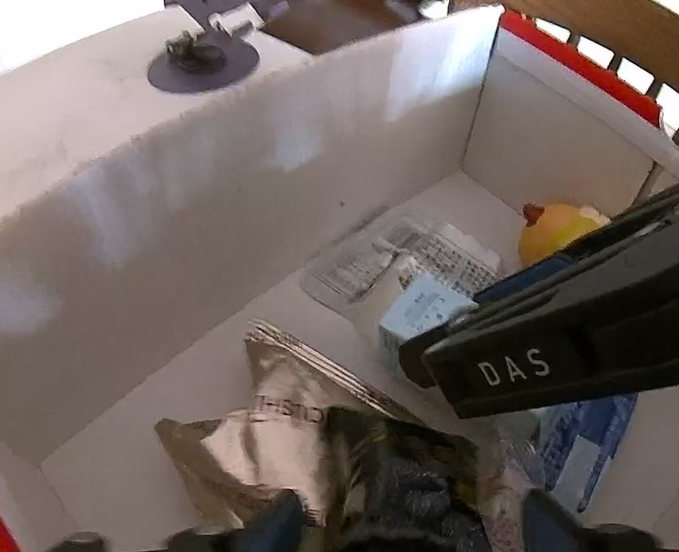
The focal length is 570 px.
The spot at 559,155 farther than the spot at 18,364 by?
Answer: Depth difference is 8.5 centimeters.
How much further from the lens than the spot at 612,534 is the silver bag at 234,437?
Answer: Roughly 9.6 centimeters.
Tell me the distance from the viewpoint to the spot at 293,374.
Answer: 19.8 centimeters from the camera.
